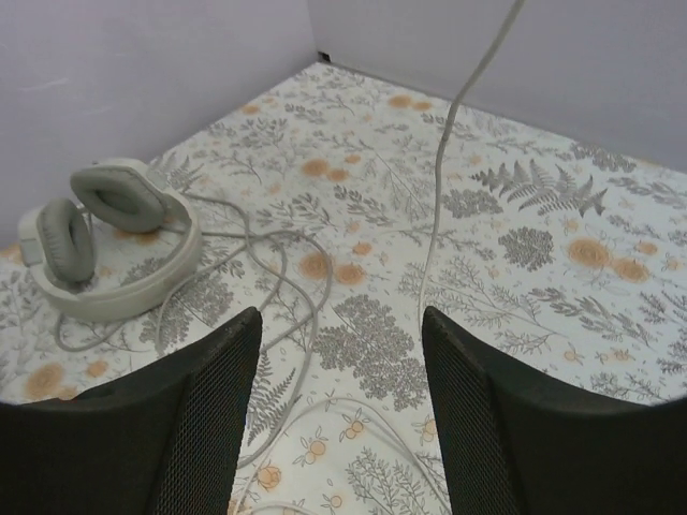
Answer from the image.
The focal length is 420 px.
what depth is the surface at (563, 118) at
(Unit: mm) Depth: 586 mm.
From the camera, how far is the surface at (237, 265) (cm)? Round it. Approximately 49 cm.
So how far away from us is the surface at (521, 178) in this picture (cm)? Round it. Roughly 52 cm.
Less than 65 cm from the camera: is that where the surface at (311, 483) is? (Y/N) Y
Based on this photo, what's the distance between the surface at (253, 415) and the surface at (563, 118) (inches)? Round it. Best guess: 22 in.
